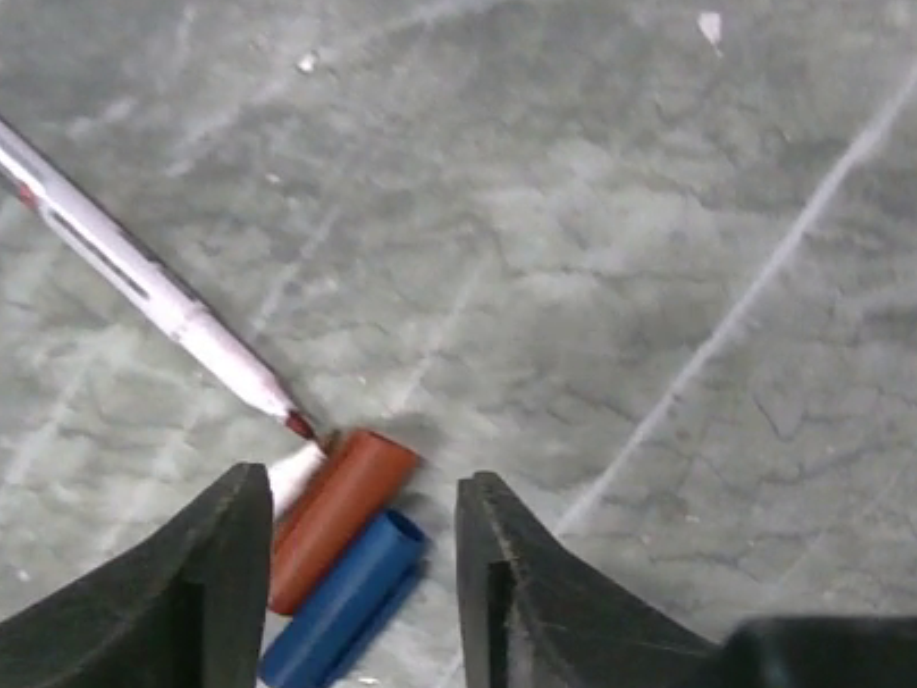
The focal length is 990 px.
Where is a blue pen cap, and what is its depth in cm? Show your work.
Location: (352, 602)
Endpoints: (318, 587), (377, 633)
Size in the image = √((377 - 318)² + (633 - 587)²) = 75 px
Actual size ≈ 1.5 cm
Distance from the camera = focal length × actual size / size in the image = 990 × 1.5 / 75 = 19.8 cm
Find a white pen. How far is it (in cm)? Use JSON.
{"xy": [53, 196], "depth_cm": 21.8}
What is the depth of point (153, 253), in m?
0.212
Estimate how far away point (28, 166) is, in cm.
22.1
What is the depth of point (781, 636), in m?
0.036
